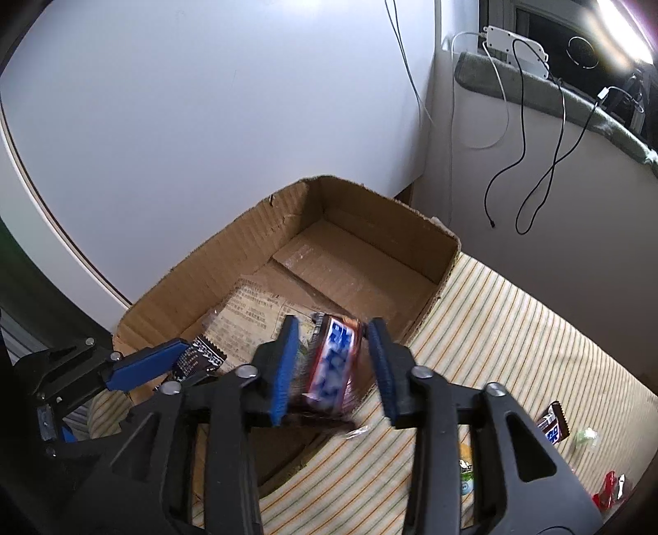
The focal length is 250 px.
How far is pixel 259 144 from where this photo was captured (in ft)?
0.780

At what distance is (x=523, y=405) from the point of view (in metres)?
0.137

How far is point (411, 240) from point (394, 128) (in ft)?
0.903

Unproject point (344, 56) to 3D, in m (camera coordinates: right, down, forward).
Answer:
(0.017, -0.249, 0.237)

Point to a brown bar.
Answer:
(553, 421)

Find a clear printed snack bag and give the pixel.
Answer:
[250,312]

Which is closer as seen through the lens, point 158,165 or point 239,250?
point 158,165

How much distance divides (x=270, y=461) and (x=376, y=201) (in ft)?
0.759

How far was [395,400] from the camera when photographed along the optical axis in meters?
0.066

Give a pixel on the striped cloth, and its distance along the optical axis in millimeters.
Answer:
(514, 329), 183 millimeters

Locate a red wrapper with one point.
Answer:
(608, 489)

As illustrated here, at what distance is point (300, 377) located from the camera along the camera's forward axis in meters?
0.115

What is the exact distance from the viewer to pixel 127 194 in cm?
15.8

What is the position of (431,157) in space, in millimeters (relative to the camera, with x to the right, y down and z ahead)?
(233, -234, 520)

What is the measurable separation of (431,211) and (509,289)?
0.438 metres

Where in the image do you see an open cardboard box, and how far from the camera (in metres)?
(411, 243), 0.222 metres

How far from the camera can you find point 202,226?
238 millimetres

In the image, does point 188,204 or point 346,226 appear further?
point 346,226

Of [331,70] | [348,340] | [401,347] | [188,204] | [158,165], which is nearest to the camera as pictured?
[401,347]

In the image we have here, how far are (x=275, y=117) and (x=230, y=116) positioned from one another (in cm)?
5.2

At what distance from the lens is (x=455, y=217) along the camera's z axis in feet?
1.851

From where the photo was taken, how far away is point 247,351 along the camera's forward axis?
160 millimetres
